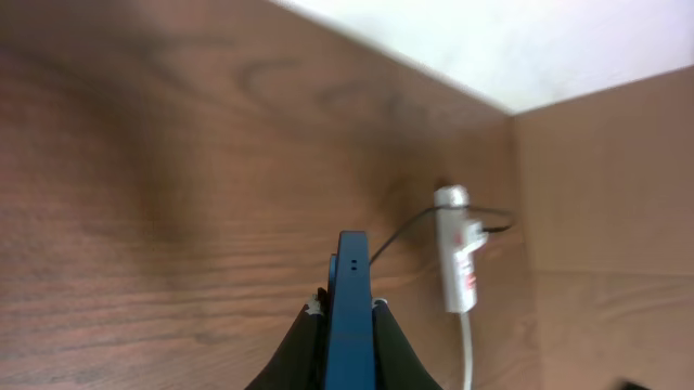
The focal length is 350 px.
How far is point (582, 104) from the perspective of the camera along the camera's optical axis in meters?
0.797

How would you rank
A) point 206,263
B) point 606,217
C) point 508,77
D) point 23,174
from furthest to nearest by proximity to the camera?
point 606,217
point 508,77
point 206,263
point 23,174

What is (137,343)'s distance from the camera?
0.855 ft

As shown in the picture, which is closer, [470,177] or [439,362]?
[439,362]

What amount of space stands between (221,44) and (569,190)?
80.5 centimetres

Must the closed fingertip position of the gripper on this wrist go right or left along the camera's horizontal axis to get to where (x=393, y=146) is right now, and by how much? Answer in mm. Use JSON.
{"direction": "right", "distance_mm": 65}

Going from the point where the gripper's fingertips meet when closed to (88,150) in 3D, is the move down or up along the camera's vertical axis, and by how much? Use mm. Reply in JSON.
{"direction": "up", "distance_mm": 67}

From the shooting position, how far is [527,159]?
0.888 metres

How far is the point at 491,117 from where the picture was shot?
2.697 feet

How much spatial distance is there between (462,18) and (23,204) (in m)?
0.495

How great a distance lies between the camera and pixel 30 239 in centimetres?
22.5

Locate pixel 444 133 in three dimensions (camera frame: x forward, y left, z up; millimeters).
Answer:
(642, -171, 112)

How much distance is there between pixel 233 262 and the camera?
32.3 cm

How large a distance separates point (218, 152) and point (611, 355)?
0.891 m

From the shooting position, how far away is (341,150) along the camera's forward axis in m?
0.444

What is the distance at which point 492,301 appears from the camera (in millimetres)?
715

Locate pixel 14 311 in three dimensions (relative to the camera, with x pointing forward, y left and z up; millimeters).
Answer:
(216, 207, -72)

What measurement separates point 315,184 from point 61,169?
0.753 feet

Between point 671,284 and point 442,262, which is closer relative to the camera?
point 442,262

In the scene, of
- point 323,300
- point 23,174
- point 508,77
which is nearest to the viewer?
point 323,300

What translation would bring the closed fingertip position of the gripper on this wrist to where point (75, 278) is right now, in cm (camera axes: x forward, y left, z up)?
(14.3, 18.7, -2.4)

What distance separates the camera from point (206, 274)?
304 millimetres

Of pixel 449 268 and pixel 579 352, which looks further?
pixel 579 352

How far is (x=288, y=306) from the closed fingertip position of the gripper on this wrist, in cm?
28.4

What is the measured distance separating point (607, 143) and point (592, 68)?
0.629 ft

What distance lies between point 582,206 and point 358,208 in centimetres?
62.2

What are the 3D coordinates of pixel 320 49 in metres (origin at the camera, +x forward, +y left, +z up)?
(0.436, 0.036, 0.181)
